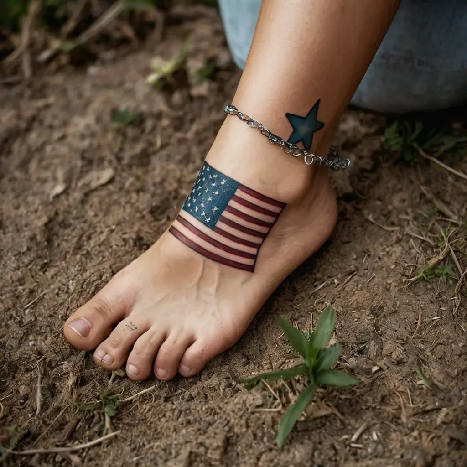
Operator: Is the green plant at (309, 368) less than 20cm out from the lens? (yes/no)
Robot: no
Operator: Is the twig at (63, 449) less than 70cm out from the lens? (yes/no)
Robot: yes
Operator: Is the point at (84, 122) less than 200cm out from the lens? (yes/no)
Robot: yes
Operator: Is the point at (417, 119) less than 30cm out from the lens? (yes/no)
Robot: no
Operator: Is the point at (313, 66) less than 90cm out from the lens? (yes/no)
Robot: yes
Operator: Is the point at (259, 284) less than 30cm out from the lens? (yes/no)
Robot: no
